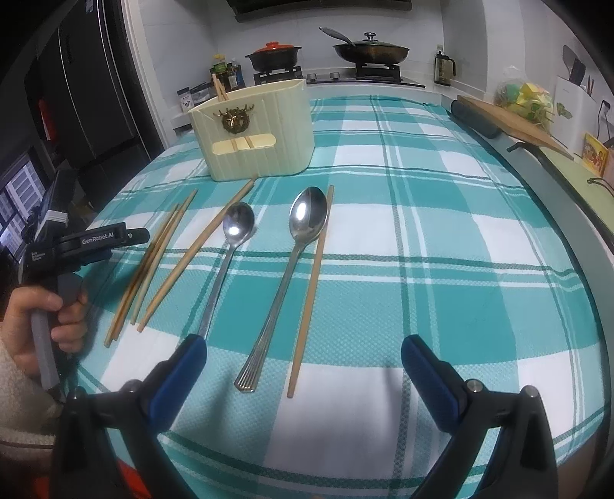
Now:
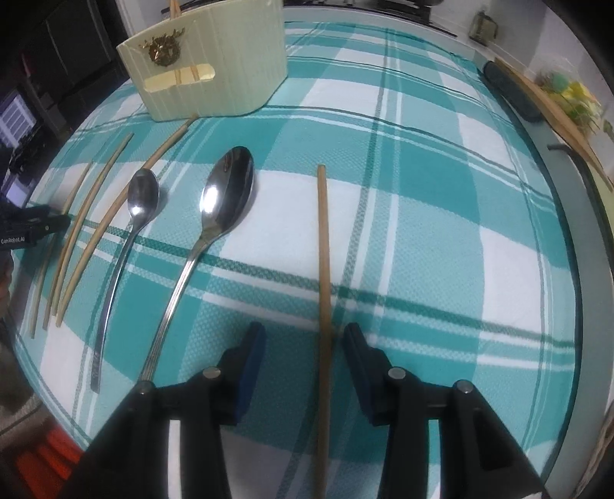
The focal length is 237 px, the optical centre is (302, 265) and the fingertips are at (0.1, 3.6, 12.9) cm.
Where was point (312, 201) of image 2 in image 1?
[365, 217]
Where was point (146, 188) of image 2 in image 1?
[243, 214]
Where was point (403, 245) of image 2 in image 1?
[427, 232]
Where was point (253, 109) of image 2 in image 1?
[301, 170]
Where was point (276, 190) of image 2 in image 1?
[340, 214]
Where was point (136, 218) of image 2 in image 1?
[234, 238]
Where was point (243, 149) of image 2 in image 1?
[315, 187]
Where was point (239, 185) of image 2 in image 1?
[320, 208]
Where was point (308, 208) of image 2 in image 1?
[364, 220]
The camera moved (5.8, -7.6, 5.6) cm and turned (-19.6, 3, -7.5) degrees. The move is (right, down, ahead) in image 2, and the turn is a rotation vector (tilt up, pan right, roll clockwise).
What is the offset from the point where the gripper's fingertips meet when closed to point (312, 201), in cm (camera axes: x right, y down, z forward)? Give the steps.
In image 1: (365, 217)
Lens distortion: small
Corrected for the turn = (365, 217) rotated by (19.6, -3, 7.5) degrees = (371, 134)
Shift in y = 134 - 201 = -67 px
Pixels from centre = 134 - 265 = -131 px
Depth = (focal length × move down - pixels from centre × move ahead) / shift = (237 × (-7.6) - (-131) × 5.6) / (-67) = (-1801.2 - (-733.6)) / (-67) = -1067.6 / (-67) = 15.9 cm
Right of the camera = (x - centre x) × depth / focal length = (312 - 302) × 15.9 / 237 = 0.7 cm
Down from the camera = (y - centre y) × depth / focal length = (201 - 265) × 15.9 / 237 = -4.3 cm
From the fingertips = (right, down, depth) - fingertips = (0.7, -4.3, 15.9) - (0.1, 3.6, 12.9) = (0.6, -7.9, 3.0) cm
Between the fingers? no
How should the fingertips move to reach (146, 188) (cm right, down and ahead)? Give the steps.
In image 1: (243, 214)
Lens distortion: too large to triangulate
Estimated depth ≈ 14.2 cm
Right of the camera ≈ -11.7 cm
Down from the camera ≈ -5.8 cm
From the fingertips = (right, down, depth) - fingertips = (-11.7, -5.8, 14.2) - (0.1, 3.6, 12.9) = (-11.8, -9.4, 1.3) cm
Between the fingers? no
